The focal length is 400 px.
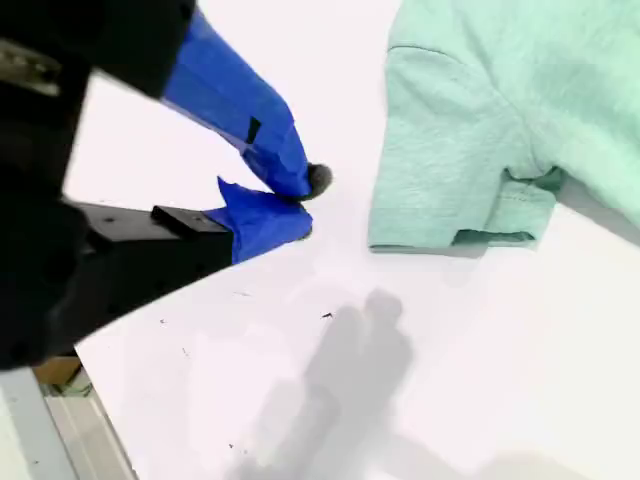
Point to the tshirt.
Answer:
(521,90)

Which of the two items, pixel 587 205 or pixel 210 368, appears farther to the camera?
pixel 210 368

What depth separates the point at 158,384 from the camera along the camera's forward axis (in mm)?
228

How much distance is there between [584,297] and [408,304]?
62 millimetres

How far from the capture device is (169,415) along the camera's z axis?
216mm

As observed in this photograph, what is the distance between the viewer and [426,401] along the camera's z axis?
147 millimetres

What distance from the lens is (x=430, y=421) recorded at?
5.70 inches

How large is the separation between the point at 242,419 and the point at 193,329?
6.1 centimetres

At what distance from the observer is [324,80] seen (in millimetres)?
222

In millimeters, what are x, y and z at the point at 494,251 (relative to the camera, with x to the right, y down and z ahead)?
(65, 2, 148)

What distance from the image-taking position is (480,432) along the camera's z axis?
134mm

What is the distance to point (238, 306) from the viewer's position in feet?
0.70

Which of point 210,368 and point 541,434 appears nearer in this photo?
point 541,434

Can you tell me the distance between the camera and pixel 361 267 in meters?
0.18

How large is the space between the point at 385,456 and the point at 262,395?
0.217ft

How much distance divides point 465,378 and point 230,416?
4.59 inches

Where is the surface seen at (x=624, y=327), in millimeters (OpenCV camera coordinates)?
(93, 25, 120)
